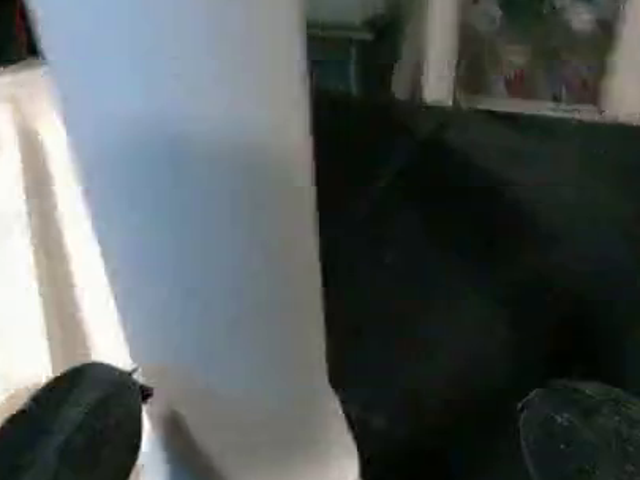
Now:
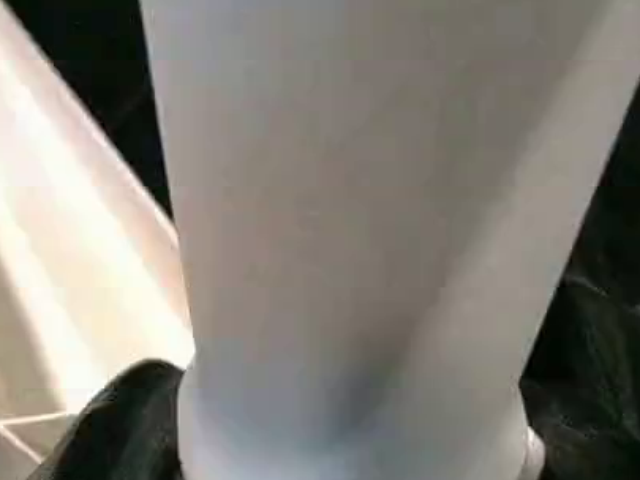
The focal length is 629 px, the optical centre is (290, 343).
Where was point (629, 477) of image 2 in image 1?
on the gripper
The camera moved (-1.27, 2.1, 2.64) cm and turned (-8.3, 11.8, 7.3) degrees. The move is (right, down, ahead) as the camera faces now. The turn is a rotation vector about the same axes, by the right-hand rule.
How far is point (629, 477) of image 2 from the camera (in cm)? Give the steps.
Same point in image 1: it moves with the camera, so can't triangulate
Depth ≈ 7.3 cm
